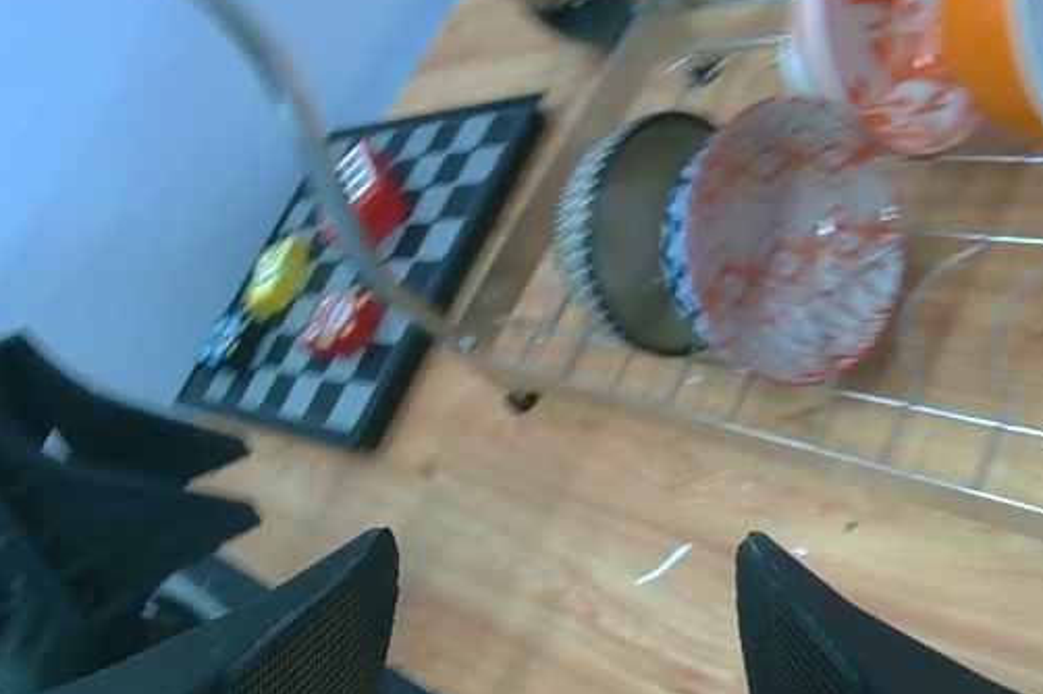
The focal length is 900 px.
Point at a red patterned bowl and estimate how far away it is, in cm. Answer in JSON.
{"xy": [794, 208], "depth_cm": 41.1}
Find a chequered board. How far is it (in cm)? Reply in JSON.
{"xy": [451, 150], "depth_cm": 73.0}
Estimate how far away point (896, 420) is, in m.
0.406
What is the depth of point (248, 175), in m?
0.865
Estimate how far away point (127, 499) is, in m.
0.365
